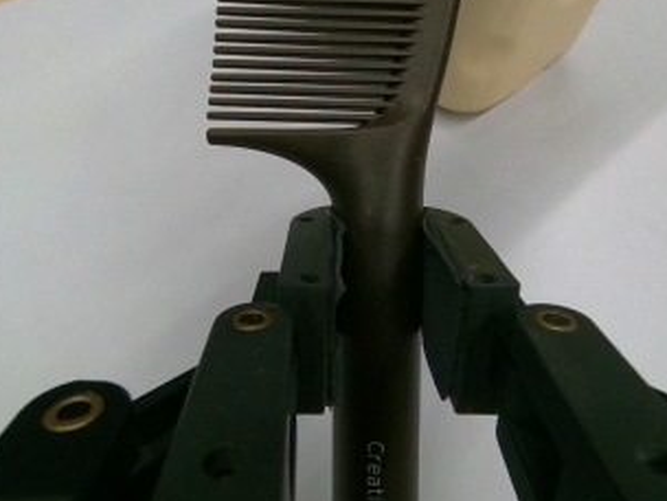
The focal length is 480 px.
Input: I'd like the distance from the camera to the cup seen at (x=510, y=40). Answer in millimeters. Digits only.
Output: 159
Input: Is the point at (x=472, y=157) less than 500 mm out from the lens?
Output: Yes.
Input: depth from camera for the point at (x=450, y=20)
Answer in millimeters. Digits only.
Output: 98
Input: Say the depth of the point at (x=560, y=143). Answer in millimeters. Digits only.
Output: 193
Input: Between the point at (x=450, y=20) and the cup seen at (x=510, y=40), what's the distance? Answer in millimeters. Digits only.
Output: 74
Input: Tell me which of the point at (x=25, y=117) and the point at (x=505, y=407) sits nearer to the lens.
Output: point at (x=505, y=407)
